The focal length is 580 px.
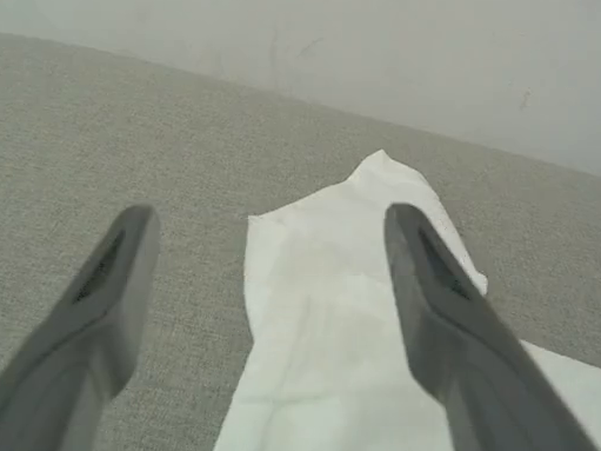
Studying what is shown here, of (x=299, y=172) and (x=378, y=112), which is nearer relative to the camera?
(x=299, y=172)

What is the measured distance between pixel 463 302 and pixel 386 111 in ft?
1.837

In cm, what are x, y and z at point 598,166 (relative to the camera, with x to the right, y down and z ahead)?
(32.4, -6.4, 62.3)

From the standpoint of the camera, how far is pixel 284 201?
32.5 cm

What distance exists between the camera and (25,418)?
0.218ft

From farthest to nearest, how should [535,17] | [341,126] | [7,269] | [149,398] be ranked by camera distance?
[535,17]
[341,126]
[7,269]
[149,398]

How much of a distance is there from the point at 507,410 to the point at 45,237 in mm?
249

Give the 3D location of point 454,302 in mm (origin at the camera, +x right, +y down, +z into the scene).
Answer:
(23, 11, 86)

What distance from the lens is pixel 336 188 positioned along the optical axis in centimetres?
33.5

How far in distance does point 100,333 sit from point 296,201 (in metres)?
0.251

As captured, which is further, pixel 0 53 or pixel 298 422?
pixel 0 53

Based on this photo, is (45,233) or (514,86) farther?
(514,86)

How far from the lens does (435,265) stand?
0.095 meters

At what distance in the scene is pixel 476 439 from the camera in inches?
2.81

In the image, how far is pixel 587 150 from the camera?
0.614 meters

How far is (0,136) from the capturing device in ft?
1.103

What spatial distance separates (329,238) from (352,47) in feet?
1.156

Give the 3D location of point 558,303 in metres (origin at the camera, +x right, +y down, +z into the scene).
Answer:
(0.132, 0.039, 0.299)

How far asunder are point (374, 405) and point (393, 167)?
0.531 feet

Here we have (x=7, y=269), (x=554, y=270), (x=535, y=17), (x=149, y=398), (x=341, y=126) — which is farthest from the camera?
(x=535, y=17)

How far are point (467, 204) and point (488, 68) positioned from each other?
27.5 centimetres

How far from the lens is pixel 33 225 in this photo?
0.277m

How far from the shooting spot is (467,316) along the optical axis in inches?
3.26
